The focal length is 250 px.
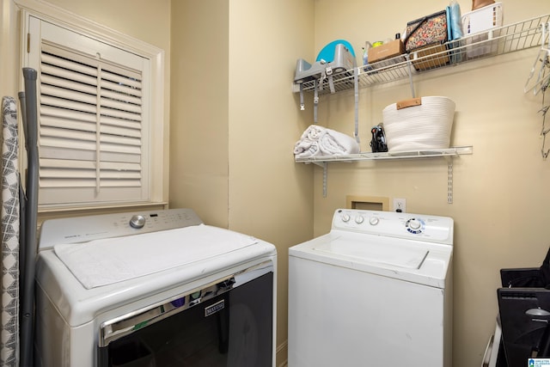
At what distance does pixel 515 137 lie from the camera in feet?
4.44

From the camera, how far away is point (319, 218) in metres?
2.11

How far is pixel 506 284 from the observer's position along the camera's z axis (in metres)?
1.27

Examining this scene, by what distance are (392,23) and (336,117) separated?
721 millimetres

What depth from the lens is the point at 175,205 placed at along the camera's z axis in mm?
1723

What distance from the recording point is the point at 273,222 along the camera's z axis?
1684 mm

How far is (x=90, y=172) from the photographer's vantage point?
4.59 feet

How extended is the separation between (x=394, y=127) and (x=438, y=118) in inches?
8.7

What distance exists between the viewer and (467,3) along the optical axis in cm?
148

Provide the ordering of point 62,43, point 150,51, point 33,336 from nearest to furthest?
1. point 33,336
2. point 62,43
3. point 150,51

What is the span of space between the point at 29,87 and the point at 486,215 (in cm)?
216

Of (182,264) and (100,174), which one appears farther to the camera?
(100,174)

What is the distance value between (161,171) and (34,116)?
0.91 m

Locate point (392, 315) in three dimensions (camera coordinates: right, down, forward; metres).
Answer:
(0.49, 0.55, 1.04)

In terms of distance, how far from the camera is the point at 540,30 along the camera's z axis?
4.01 feet

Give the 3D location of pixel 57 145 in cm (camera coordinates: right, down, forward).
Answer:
(-112, -19, 128)

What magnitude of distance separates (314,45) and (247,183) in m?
1.43

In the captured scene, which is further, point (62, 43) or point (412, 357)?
point (62, 43)

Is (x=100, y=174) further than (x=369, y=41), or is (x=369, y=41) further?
(x=369, y=41)

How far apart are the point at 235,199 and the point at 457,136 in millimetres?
1401

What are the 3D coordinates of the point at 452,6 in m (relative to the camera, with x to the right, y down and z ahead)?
(0.93, -0.93, 1.30)

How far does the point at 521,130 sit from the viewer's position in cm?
134

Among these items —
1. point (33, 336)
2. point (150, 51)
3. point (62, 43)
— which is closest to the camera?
point (33, 336)
